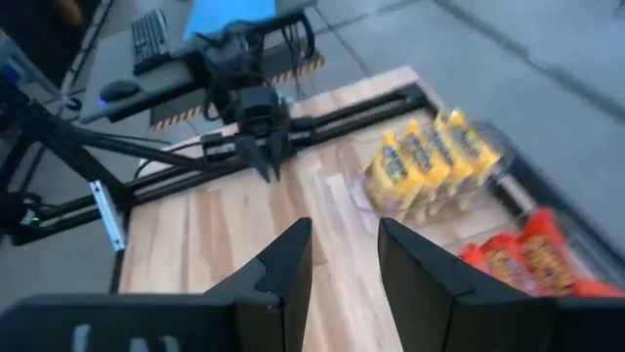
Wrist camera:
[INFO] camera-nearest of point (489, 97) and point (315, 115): Point (315, 115)
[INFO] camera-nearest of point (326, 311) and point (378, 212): Point (326, 311)
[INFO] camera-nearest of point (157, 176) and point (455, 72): Point (157, 176)
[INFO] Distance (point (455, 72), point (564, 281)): 197.1 cm
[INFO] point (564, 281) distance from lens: 38.7 cm
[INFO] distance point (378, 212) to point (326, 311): 20.4 cm
